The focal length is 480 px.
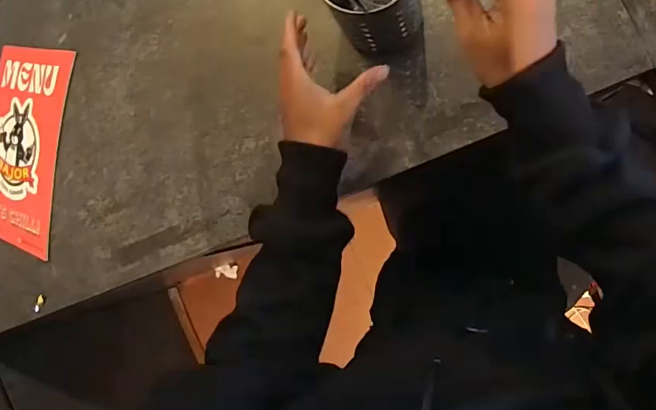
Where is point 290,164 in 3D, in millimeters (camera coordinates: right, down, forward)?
(-34, -34, 417)

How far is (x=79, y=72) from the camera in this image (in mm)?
604

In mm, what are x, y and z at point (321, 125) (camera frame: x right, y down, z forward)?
(-6, -66, 402)

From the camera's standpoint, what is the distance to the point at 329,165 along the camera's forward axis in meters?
0.420

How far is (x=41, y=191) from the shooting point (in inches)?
24.26

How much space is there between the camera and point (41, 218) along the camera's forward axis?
0.615 m

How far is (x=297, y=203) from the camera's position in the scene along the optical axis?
0.410 meters

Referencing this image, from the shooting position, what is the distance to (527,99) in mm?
285

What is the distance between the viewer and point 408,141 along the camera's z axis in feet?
1.616

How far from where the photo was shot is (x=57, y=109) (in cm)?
61.0

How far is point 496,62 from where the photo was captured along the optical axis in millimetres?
269
